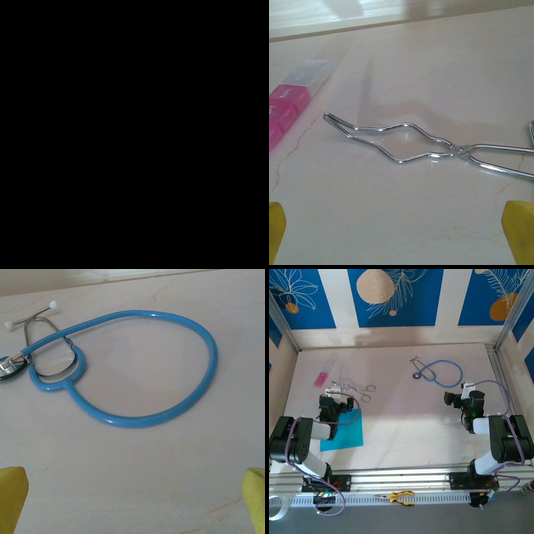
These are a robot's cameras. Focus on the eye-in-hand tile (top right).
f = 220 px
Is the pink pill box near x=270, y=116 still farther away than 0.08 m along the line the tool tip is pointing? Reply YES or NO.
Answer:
YES
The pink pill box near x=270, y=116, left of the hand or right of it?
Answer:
left
